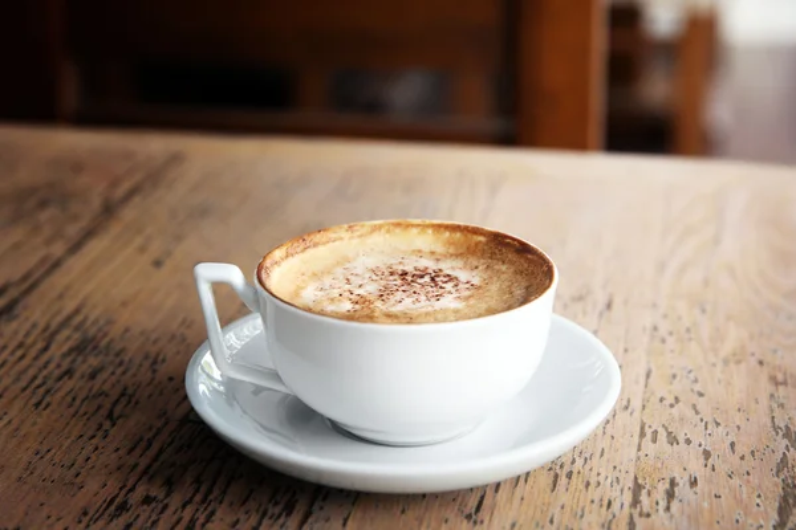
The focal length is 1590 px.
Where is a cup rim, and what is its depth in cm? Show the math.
Position in the image: (406, 325)
Edge pixels: (255, 280), (557, 274)
Apparent size = √((557 − 255)² + (280 − 274)²) = 302 px
Real size ≈ 10.7 cm
Distance from the camera = focal length × real size / apparent size = 1590 × 10.7 / 302 = 56.3 cm
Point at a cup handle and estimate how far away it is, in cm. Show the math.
Position in the image: (215, 326)
Edge pixels: (208, 264), (254, 383)
Apparent size = √((254 − 208)² + (383 − 264)²) = 128 px
Real size ≈ 4.6 cm
Distance from the camera = focal length × real size / apparent size = 1590 × 4.6 / 128 = 57.1 cm
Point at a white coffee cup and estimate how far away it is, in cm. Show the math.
Position in the image: (388, 362)
Edge pixels: (210, 343), (531, 375)
Apparent size = √((531 − 210)² + (375 − 343)²) = 323 px
Real size ≈ 11.0 cm
Distance from the camera = focal length × real size / apparent size = 1590 × 11.0 / 323 = 54.1 cm
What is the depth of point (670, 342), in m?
0.685
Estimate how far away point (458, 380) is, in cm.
54.1
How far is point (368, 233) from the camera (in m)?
0.619
